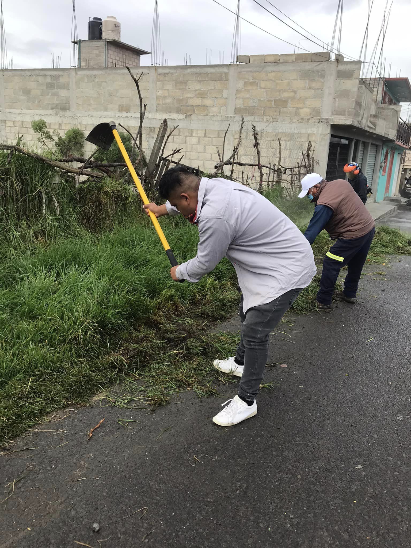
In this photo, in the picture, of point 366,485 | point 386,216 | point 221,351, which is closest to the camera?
point 366,485

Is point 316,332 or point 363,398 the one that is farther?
point 316,332

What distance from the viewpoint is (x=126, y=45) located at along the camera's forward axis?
3127 centimetres

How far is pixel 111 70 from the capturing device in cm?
1532

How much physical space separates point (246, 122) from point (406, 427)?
1233 cm

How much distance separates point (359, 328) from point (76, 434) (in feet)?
10.1

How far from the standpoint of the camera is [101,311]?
351cm

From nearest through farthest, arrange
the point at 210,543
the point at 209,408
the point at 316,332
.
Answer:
1. the point at 210,543
2. the point at 209,408
3. the point at 316,332

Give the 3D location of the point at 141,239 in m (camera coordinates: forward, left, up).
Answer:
(5.14, 0.78, 0.42)

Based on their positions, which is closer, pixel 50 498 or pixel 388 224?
pixel 50 498

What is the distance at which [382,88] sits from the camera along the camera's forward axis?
2309 centimetres

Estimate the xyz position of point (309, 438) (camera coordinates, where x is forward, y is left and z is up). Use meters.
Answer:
(2.64, -0.65, -1.03)

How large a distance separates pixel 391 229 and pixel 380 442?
8589 millimetres

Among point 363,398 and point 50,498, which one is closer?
point 50,498

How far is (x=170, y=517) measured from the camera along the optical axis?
201 cm

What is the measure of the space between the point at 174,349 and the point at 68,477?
1.50m

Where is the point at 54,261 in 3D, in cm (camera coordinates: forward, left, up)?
(417, 149, 12)

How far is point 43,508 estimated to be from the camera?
2025mm

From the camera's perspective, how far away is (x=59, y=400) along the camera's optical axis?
2.79m

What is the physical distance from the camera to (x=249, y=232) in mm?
2533

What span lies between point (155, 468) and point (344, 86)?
40.5ft

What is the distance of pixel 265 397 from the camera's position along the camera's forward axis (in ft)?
10.2

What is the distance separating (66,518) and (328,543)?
3.98ft
